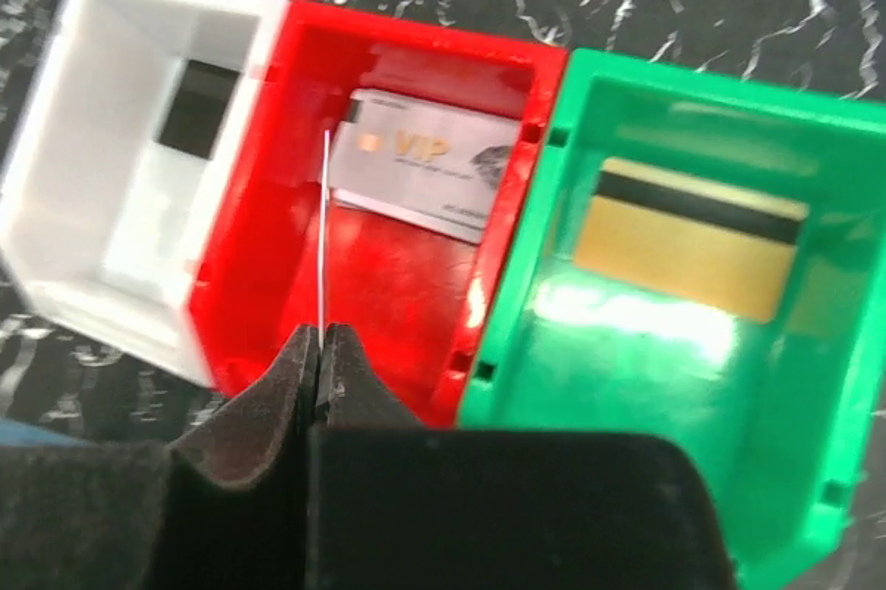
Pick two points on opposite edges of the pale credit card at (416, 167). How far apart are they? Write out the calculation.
Physical size ≈ 6.0 cm
Edge pixels: (400, 219), (436, 104)
Size in pixels = √((436 - 400)² + (219 - 104)²) = 121 px
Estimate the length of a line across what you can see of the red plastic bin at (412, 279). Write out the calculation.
Physical size ≈ 11.7 cm
Edge pixels: (234, 170), (504, 256)
Size in pixels = √((504 - 234)² + (256 - 170)²) = 283 px
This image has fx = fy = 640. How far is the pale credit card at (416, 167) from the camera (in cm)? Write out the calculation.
Depth = focal length · physical size / size in pixels = 640 · 6.0 / 121 = 31.7 cm
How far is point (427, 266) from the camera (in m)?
0.318
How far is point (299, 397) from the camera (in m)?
0.097
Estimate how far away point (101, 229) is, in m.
0.370
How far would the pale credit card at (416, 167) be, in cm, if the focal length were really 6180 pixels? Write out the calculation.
Depth = focal length · physical size / size in pixels = 6180 · 6.0 / 121 = 306.4 cm
